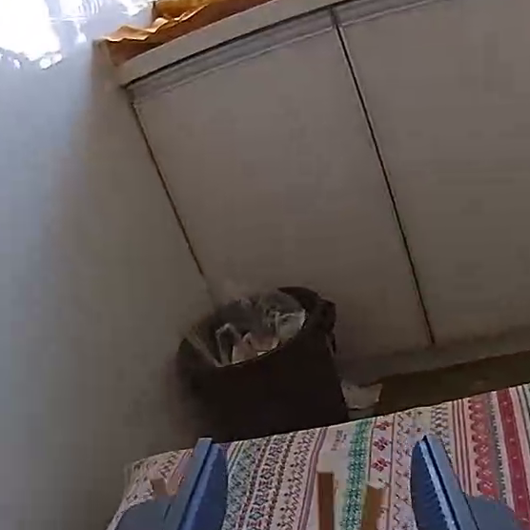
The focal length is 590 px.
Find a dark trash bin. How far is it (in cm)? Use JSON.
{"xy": [285, 388], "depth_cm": 91.1}
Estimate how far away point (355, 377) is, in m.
1.203
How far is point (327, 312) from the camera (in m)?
0.962
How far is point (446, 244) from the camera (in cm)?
101.9
